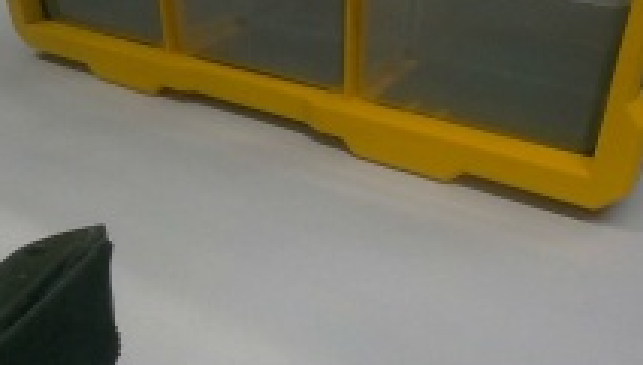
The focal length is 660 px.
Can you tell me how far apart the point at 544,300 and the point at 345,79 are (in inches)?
5.72

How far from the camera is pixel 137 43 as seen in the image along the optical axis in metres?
0.404

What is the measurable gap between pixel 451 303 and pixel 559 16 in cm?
11.9

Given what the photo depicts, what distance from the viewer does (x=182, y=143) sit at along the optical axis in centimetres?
34.7

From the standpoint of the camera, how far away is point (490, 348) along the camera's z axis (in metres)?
0.220

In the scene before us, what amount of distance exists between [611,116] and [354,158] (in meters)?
0.123

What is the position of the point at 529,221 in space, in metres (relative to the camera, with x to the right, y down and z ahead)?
(0.090, 0.017, 0.283)

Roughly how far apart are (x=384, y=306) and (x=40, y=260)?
0.567ft

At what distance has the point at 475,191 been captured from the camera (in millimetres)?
304

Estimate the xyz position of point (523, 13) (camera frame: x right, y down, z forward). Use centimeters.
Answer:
(8.1, -6.7, 26.8)

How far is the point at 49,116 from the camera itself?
0.377m

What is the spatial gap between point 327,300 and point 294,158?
10.8 cm

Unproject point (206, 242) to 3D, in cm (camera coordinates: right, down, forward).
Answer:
(-4.8, 2.5, 27.3)

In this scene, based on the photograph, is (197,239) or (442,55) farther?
(442,55)

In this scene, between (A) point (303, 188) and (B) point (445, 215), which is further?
(A) point (303, 188)

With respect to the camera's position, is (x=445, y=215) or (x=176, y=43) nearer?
(x=445, y=215)

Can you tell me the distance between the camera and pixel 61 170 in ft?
1.072

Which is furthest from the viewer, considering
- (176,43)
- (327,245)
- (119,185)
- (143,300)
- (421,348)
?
(176,43)

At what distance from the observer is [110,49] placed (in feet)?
1.323

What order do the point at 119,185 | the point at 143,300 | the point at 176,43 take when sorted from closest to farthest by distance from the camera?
1. the point at 143,300
2. the point at 119,185
3. the point at 176,43

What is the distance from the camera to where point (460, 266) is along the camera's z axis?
0.258 m

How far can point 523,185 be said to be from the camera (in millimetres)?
288

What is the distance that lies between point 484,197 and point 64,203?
0.192 m
